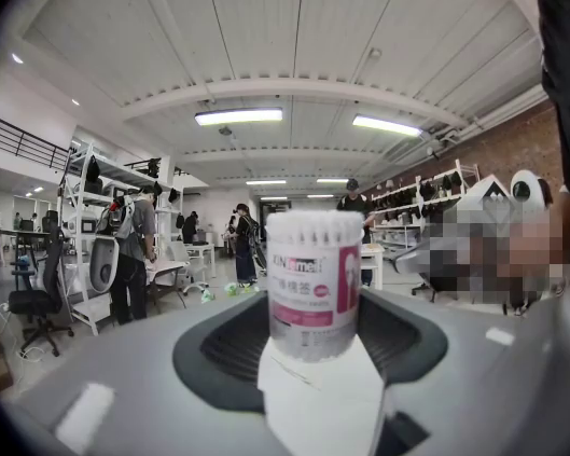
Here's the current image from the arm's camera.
- How much further away from here is the spot at pixel (388, 250) than the spot at pixel (381, 126)? Measure in feet. Return JSON.
- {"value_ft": 6.0}
- How much further away from here is the spot at pixel (422, 127) than the spot at pixel (305, 73)? Measure in feet. Return JSON.
- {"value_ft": 2.0}
- How much further away from here is the spot at pixel (186, 193) than the spot at pixel (230, 90)? Measure in feet. Return JSON.
- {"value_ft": 14.5}
- I'd like the distance from the camera to the spot at pixel (214, 73). Measure in feet. Return JSON.
- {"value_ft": 4.6}
